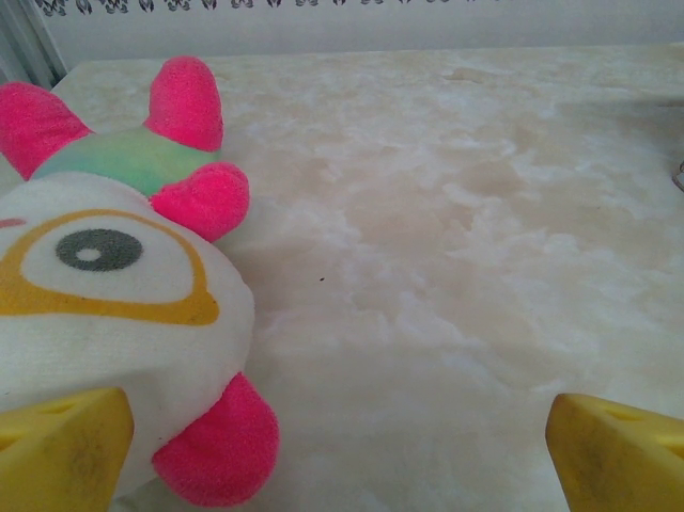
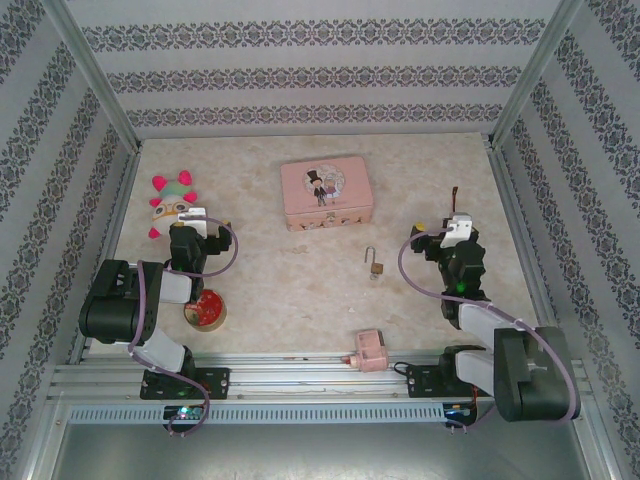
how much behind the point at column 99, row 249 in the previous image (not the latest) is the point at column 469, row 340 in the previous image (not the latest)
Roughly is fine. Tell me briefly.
Close to 6 cm.
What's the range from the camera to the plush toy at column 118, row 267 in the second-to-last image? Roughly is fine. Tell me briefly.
Close to 12 cm.
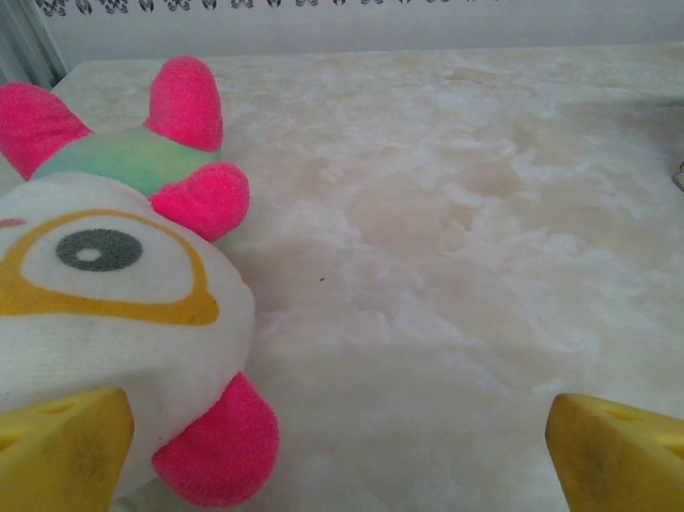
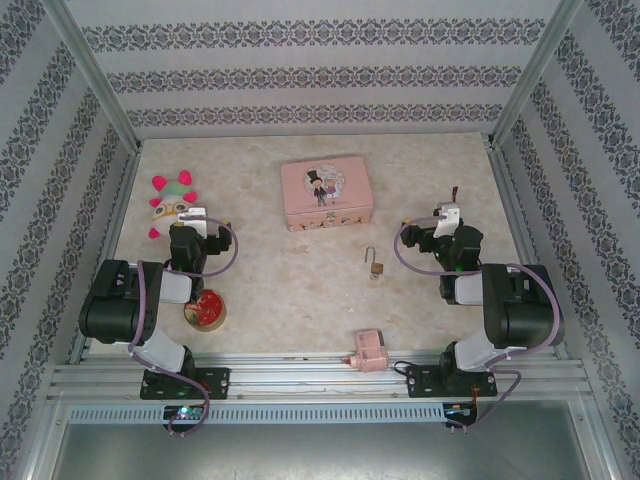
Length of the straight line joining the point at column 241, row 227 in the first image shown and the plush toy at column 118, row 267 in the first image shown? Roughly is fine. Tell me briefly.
roughly 12 cm
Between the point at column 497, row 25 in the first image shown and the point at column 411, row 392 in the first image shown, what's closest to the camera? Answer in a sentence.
The point at column 411, row 392 in the first image shown is in front.
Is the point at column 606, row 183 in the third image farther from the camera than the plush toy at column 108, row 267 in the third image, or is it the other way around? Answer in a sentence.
The more distant is the point at column 606, row 183 in the third image.
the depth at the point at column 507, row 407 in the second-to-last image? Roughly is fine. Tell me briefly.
Its depth is about 16 cm.
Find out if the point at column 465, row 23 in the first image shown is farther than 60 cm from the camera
No.
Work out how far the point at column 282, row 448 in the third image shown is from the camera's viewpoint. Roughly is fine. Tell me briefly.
15 cm from the camera.
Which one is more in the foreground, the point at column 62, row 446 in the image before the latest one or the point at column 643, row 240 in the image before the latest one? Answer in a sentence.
The point at column 62, row 446 in the image before the latest one is the nearer one.
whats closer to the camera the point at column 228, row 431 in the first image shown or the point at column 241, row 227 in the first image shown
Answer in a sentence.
The point at column 228, row 431 in the first image shown is closest.
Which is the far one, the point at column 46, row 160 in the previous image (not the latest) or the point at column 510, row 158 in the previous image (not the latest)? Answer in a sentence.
That would be the point at column 510, row 158 in the previous image (not the latest).
